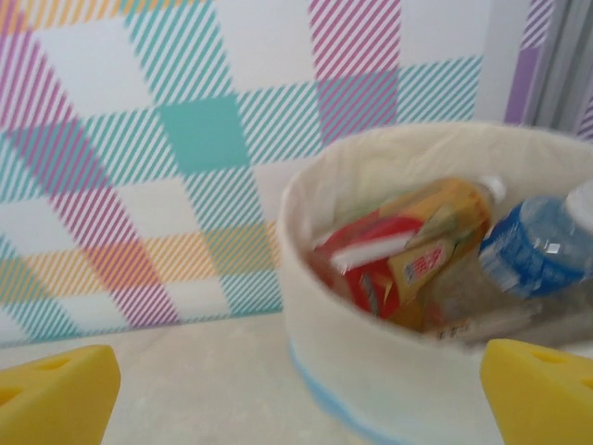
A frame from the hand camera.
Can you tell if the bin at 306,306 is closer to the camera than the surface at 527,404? No.
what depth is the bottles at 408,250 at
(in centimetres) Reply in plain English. The camera is separated from the bottles at 408,250 by 25.7 centimetres.
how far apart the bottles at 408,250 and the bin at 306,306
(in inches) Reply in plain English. The actual distance between the bottles at 408,250 and the bin at 306,306 is close to 3.3 inches.
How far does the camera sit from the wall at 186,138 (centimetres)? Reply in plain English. In camera coordinates, the wall at 186,138 has a depth of 41.5 centimetres.
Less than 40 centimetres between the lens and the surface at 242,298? No.
